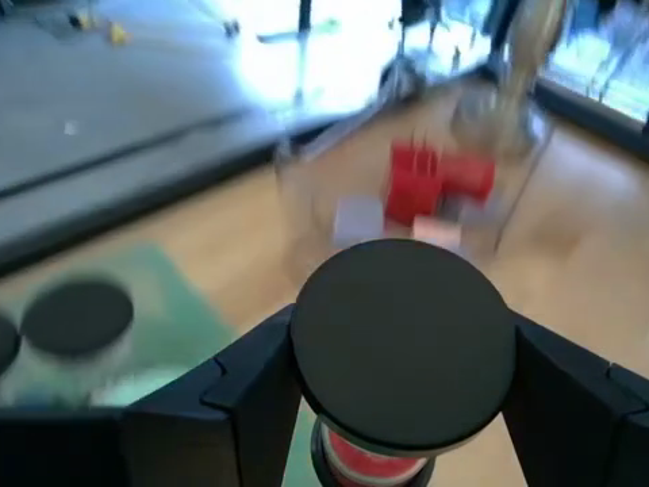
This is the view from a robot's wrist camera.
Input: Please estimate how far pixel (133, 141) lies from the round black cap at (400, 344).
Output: Around 204.3 centimetres.
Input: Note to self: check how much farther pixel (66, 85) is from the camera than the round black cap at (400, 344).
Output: Around 205.8 centimetres.
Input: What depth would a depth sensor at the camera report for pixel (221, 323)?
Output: Around 33.6 centimetres.
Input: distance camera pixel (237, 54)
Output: Around 262.1 centimetres.
